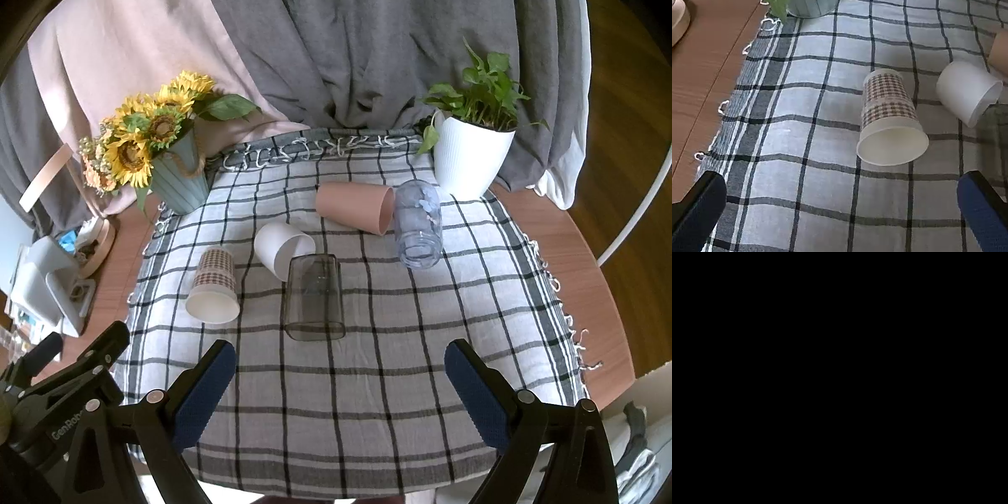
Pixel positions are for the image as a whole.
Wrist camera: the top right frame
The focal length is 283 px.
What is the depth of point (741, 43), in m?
0.450
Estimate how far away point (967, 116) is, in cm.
29.6
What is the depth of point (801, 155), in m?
0.319
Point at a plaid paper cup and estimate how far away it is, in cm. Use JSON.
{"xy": [890, 119], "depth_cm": 26.6}
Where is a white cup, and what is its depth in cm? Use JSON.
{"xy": [968, 92], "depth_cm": 29.2}
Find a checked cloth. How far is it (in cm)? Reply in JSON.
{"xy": [845, 241], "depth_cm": 25.8}
